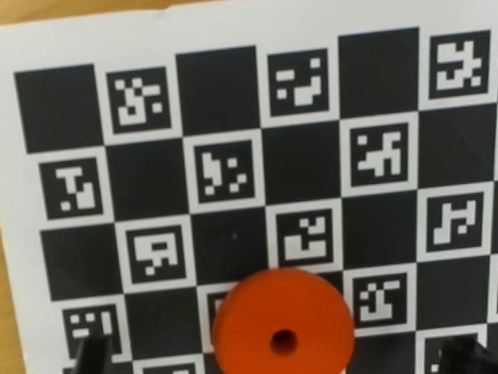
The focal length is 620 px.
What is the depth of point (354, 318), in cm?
17.3
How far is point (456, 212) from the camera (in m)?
0.17
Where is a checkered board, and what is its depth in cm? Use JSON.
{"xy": [418, 138], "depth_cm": 15.9}
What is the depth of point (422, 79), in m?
0.15
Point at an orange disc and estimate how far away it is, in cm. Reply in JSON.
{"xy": [283, 323], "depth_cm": 16.2}
